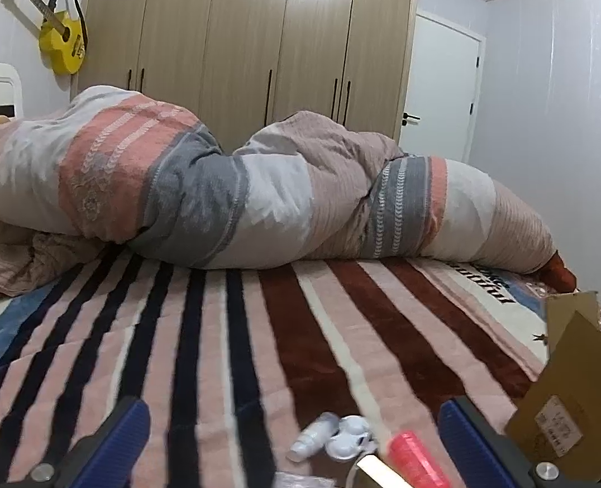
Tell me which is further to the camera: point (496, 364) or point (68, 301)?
point (68, 301)

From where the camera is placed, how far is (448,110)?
2757mm

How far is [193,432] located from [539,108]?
9.470 ft

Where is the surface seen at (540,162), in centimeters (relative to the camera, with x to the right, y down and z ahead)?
(177.8, -69.0, 205.9)

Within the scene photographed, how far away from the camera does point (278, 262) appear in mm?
667

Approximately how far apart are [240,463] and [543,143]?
2748mm

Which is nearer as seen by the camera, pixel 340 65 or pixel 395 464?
pixel 395 464

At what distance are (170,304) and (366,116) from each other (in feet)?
6.456

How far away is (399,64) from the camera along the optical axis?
2030 mm

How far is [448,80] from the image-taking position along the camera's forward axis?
2644 mm

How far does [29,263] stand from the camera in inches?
20.29

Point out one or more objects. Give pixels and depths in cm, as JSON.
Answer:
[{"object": "rolled striped duvet", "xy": [213, 189], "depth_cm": 56.1}, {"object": "open cardboard box", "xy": [581, 396], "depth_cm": 21.9}, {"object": "white bottle", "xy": [314, 435], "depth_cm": 28.9}, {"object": "wardrobe", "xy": [269, 27], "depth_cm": 180.5}, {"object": "pink-red bottle", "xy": [425, 474], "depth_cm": 24.6}, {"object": "white earbud case", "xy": [347, 438], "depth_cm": 29.8}]

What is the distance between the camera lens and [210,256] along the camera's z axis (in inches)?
23.89

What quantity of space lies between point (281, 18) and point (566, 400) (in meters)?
2.232

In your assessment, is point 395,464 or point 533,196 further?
point 533,196

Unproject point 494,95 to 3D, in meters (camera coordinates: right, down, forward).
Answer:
(1.707, -1.406, 2.521)

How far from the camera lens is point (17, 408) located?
0.260m

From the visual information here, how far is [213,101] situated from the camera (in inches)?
75.47
